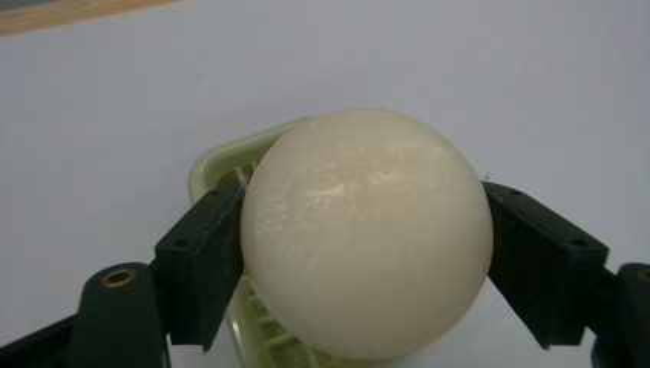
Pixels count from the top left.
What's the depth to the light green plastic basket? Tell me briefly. 13.1 cm or so.
